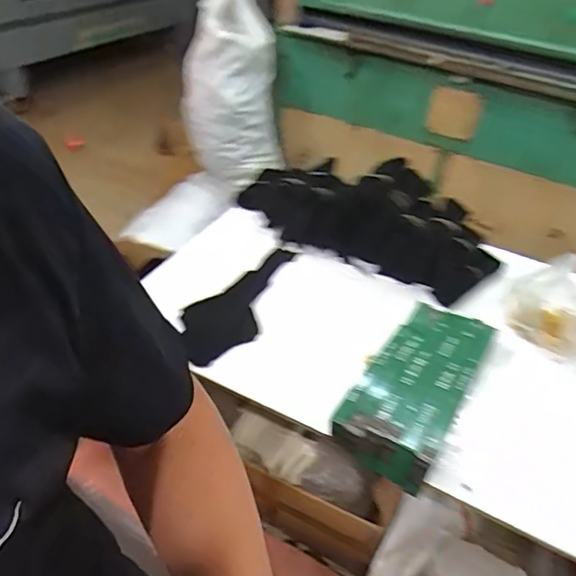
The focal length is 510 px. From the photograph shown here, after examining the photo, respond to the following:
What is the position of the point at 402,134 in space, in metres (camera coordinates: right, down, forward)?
(0.540, -0.721, 2.383)

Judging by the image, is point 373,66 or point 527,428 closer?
point 527,428

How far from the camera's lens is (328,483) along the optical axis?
145.0 centimetres

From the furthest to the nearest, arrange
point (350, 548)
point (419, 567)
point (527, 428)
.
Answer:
point (350, 548), point (419, 567), point (527, 428)

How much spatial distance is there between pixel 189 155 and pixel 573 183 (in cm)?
183.0

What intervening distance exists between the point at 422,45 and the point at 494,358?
1.366 meters

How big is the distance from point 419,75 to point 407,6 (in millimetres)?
312

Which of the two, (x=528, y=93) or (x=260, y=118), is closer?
(x=528, y=93)

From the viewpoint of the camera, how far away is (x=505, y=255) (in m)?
1.435

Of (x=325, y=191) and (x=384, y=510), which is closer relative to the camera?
(x=384, y=510)

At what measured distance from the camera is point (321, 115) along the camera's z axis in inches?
96.94

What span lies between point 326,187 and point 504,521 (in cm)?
95.5

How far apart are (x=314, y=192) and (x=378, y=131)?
108.1cm

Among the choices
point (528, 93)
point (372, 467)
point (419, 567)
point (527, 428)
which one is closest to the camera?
point (372, 467)

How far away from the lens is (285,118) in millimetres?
2640

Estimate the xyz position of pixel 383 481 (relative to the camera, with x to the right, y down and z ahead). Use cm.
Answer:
(23.4, 47.4, 121.9)

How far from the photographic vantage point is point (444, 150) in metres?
2.279

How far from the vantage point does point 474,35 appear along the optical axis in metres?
1.890

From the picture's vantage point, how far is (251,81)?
192.7 cm

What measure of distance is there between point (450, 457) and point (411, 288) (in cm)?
49.9

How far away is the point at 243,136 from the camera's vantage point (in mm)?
2147

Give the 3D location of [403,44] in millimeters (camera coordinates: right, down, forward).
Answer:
(454, -955, 2001)

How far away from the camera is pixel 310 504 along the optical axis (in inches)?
53.28
